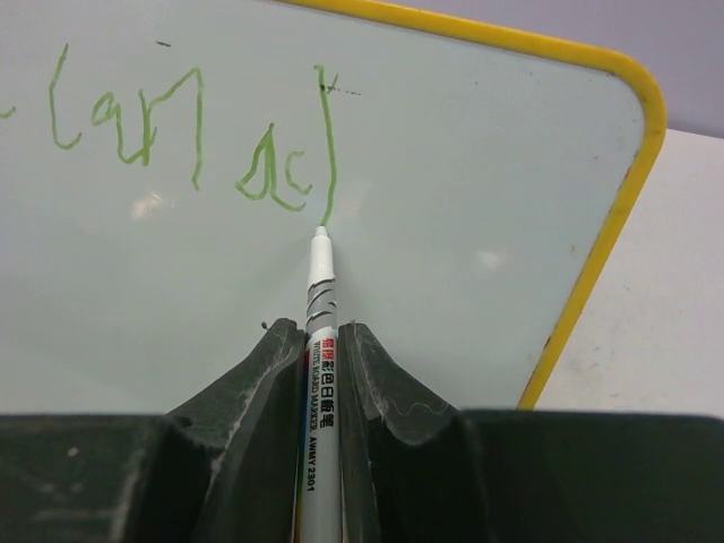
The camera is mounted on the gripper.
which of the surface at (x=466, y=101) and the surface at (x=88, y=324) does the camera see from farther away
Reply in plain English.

The surface at (x=88, y=324) is more distant.

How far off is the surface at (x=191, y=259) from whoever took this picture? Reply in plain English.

Maybe 0.205 meters.

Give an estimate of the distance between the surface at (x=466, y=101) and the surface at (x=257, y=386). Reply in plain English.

roughly 0.114 meters

